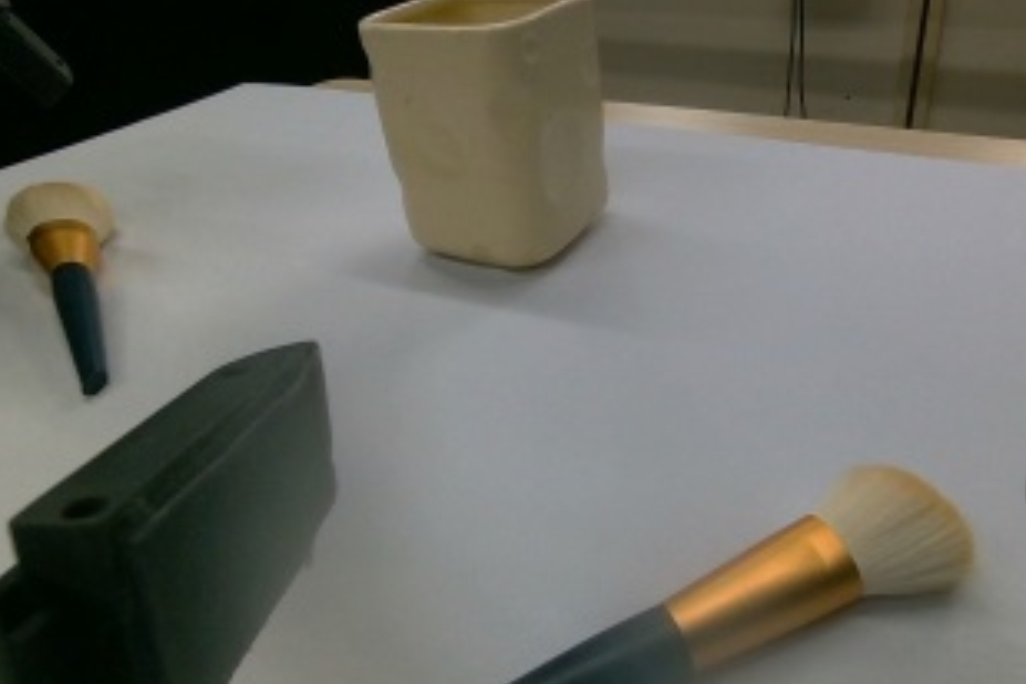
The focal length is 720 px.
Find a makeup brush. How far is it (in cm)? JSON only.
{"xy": [881, 542], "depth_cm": 17.4}
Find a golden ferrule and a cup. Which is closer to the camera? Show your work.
Golden ferrule: at (791, 579), depth: about 17.1 cm
Cup: at (479, 51), depth: about 27.1 cm
Comparison: 17.1 < 27.1
Closer to the camera: golden ferrule
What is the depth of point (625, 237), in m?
0.353
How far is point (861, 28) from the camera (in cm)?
140.0
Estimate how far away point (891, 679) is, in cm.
16.3
